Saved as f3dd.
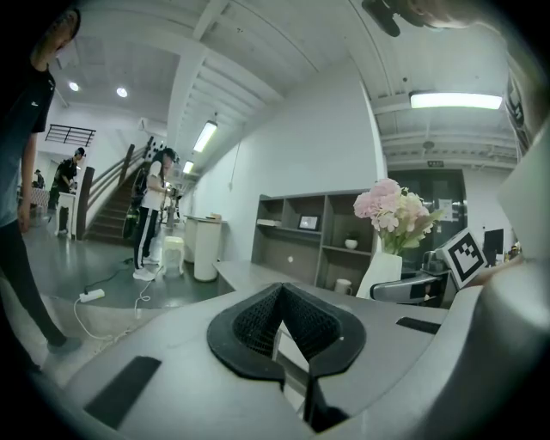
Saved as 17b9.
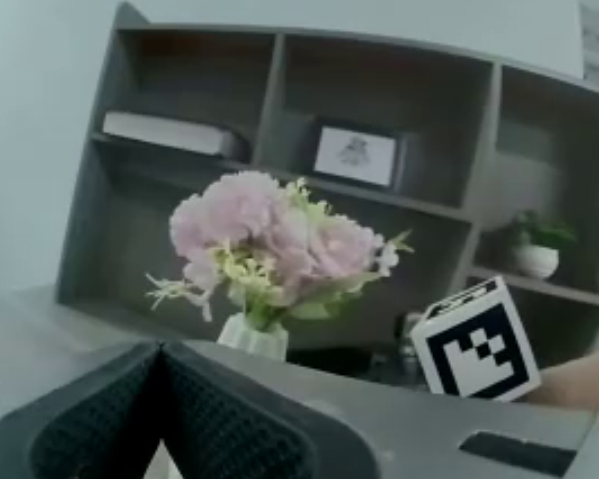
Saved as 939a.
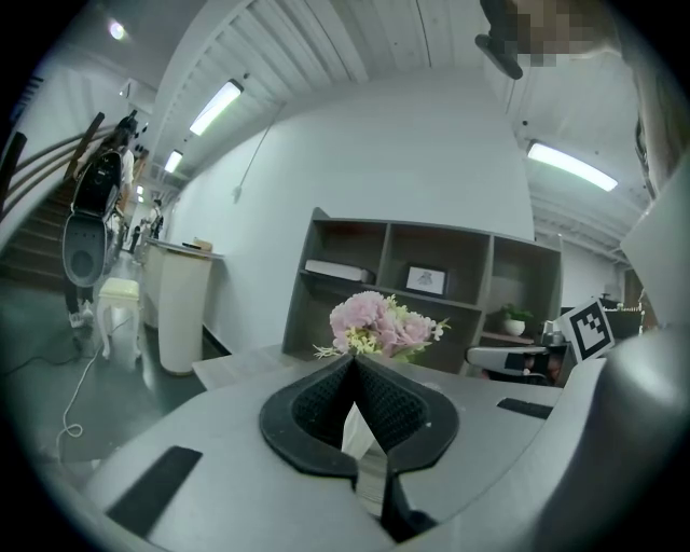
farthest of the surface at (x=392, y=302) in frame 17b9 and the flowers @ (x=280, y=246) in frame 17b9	surface at (x=392, y=302) in frame 17b9
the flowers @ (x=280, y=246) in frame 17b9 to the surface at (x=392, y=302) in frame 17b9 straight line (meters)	0.45
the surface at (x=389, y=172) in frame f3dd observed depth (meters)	2.03
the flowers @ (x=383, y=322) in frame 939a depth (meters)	0.20
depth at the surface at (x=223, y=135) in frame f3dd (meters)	2.52
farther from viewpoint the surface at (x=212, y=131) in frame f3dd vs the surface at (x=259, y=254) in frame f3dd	surface at (x=212, y=131) in frame f3dd
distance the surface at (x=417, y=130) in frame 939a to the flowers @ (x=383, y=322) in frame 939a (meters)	0.97
